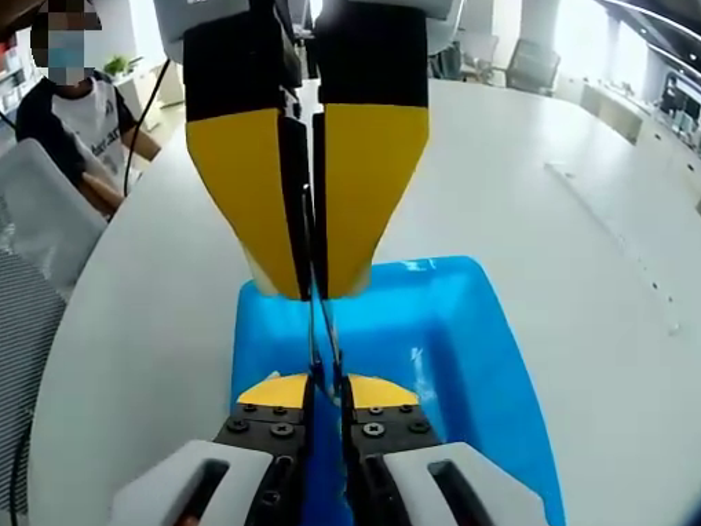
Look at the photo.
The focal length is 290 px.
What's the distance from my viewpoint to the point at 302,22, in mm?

Roughly 580 mm from the viewpoint.

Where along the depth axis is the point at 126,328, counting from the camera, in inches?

Around 6.5 in.

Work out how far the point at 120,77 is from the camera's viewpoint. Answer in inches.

I'd estimate 81.9 in.

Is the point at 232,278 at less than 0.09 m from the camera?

No

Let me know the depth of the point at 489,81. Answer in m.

Somewhere near 2.239 m.

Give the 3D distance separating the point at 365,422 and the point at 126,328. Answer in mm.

Looks like 193 mm.

